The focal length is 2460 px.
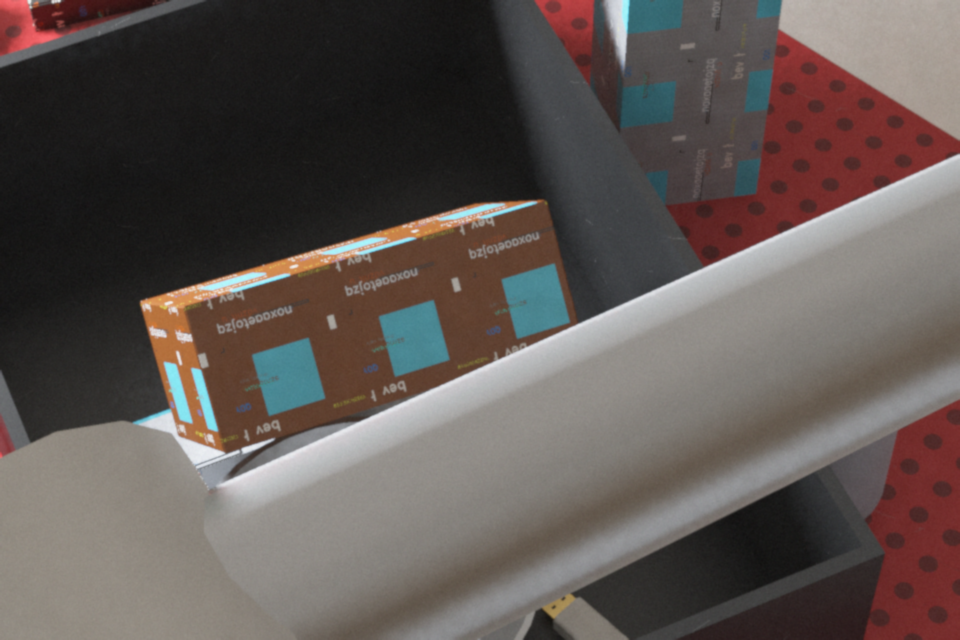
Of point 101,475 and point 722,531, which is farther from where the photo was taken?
point 722,531

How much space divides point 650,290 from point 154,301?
22.7 cm

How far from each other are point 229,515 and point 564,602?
542mm

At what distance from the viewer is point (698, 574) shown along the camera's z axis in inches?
43.66

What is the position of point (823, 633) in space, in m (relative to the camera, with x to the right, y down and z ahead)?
(0.141, 0.129, 1.015)

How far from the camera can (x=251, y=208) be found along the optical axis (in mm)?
1234

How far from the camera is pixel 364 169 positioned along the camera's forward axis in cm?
124.8

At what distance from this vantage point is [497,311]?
1.033m

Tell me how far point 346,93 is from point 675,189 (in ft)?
0.572

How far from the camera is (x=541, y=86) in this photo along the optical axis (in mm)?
1171

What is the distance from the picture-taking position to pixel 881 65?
2518 millimetres

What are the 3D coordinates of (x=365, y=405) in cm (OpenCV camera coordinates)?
(-4.7, 3.5, 101.6)

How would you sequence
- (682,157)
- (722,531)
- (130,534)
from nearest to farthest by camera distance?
1. (130,534)
2. (722,531)
3. (682,157)

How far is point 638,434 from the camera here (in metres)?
0.595

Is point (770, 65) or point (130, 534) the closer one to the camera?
point (130, 534)

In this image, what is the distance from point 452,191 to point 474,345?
0.730 feet

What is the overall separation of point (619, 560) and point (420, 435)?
0.207ft

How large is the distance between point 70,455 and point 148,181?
69.2cm

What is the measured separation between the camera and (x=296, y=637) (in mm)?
557

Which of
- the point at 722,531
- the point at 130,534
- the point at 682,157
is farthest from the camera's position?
the point at 682,157

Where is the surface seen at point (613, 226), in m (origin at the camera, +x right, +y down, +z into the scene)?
(0.062, -0.043, 1.141)

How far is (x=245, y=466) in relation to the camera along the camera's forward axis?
3.558 ft

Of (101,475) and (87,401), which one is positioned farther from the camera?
(87,401)
